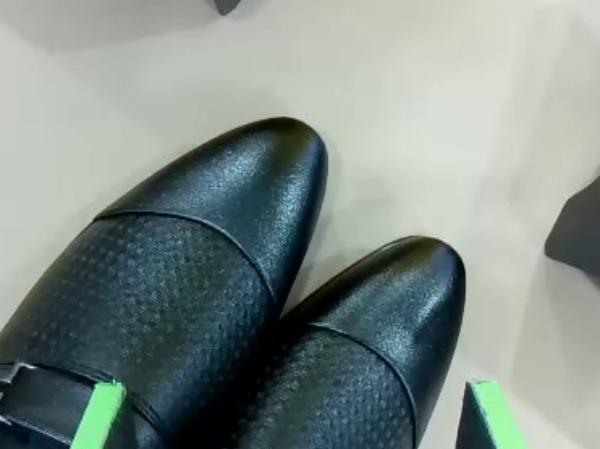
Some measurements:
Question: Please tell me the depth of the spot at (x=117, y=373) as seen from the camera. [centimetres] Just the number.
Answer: 17.5

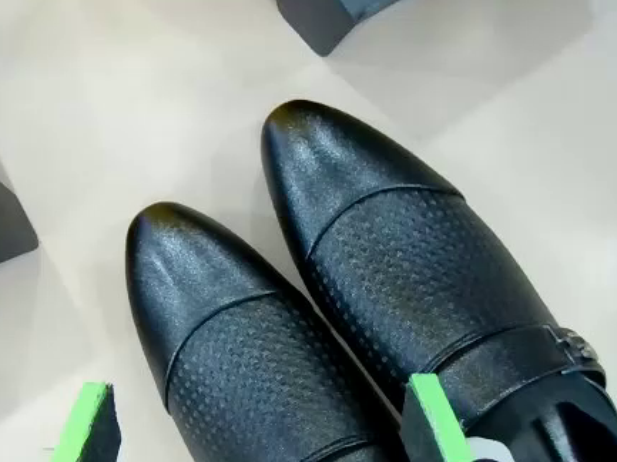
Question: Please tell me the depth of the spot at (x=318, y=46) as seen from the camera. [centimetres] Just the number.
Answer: 26.3

